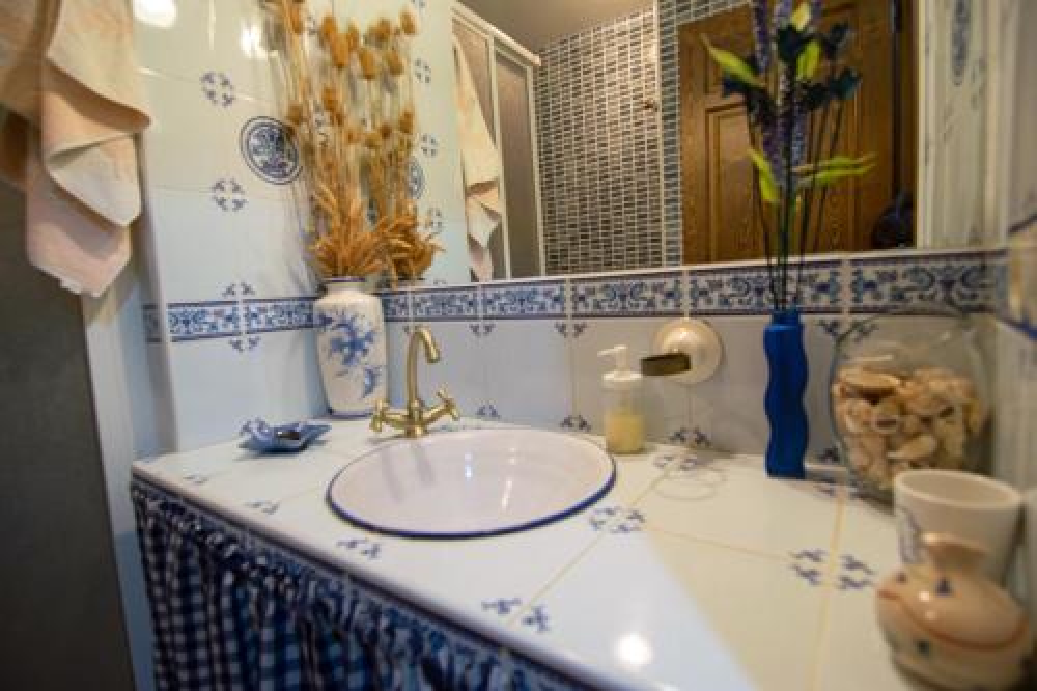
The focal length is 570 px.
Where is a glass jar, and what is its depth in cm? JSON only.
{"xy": [909, 397], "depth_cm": 54.8}
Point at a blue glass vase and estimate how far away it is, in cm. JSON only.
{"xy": [787, 395], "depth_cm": 66.9}
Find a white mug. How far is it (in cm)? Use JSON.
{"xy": [957, 513], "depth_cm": 40.5}
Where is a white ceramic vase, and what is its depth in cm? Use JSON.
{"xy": [351, 347], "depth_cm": 107.2}
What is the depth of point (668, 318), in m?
0.812
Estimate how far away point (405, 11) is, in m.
1.189
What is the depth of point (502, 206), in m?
1.123
